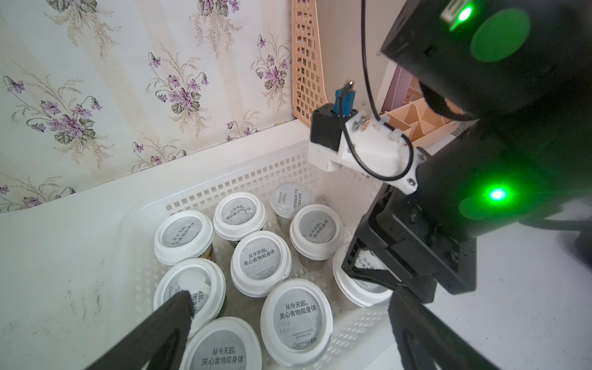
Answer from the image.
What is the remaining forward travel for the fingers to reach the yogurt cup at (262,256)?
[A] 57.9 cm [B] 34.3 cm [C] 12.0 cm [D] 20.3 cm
C
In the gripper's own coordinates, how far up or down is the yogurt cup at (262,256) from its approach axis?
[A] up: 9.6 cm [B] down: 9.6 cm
B
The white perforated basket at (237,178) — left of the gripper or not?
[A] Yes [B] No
A
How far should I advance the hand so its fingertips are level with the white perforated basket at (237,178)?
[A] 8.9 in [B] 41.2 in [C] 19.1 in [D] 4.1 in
A
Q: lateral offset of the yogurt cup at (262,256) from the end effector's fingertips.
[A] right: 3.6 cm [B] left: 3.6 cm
B
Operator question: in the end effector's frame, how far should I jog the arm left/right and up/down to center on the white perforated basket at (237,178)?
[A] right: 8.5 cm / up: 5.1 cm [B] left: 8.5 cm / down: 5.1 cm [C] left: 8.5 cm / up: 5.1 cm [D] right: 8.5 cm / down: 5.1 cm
B
